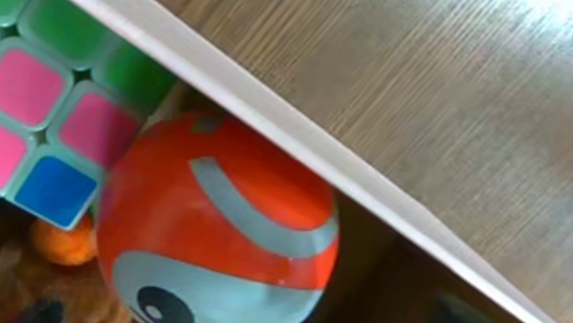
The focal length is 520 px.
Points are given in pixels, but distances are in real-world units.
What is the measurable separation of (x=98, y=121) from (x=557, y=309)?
24.6 cm

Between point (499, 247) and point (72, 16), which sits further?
point (499, 247)

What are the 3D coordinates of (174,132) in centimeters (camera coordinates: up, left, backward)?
(0.6, 2.5, -11.2)

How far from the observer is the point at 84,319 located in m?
0.144

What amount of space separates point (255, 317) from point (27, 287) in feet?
0.229

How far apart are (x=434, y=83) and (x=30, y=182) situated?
0.494ft

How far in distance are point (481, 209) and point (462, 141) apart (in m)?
0.036

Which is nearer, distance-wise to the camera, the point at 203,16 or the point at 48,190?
the point at 48,190

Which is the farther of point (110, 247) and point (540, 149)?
point (540, 149)

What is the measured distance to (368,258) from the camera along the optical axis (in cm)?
22.4

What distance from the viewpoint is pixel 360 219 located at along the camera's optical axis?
0.217m

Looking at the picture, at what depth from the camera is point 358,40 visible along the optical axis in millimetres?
191

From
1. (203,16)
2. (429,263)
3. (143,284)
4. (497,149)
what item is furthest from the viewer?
(497,149)

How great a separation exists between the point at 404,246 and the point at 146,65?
144 millimetres

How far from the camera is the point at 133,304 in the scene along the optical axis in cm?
10.9

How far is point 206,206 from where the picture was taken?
103 millimetres

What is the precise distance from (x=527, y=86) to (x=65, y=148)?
181mm

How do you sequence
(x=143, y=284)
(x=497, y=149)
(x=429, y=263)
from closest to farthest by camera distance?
1. (x=143, y=284)
2. (x=429, y=263)
3. (x=497, y=149)

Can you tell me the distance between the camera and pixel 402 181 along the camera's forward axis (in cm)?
21.8

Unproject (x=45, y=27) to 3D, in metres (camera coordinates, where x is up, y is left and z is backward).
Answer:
(0.030, 0.054, -0.110)

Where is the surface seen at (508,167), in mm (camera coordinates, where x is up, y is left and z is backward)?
(-2, -95, -228)

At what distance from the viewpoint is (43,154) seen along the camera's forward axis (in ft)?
0.393

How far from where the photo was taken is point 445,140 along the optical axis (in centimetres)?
21.6
